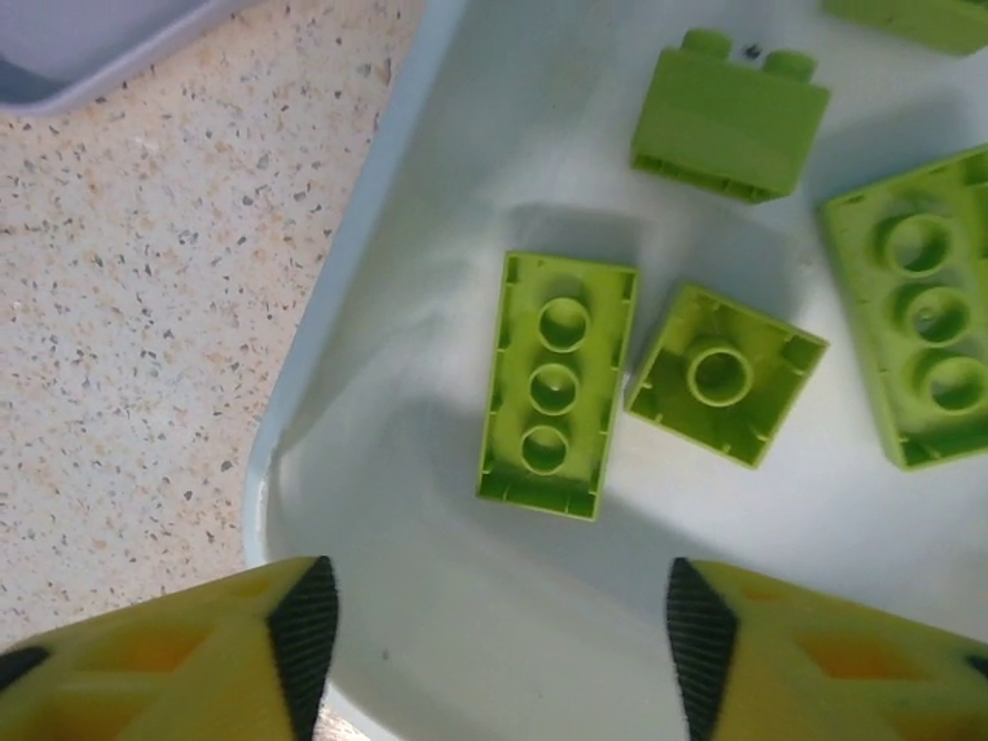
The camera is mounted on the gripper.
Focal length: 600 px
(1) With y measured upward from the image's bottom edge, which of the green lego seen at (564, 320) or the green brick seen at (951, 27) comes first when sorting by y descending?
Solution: the green brick
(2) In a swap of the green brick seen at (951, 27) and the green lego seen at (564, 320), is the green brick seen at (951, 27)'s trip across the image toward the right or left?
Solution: left
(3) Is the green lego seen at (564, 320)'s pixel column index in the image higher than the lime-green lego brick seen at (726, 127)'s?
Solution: no
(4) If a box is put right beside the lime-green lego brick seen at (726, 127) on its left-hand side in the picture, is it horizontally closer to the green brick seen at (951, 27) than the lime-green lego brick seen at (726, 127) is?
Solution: no
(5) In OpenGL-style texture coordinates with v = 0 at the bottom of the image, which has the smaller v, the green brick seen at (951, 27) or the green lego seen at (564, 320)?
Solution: the green lego
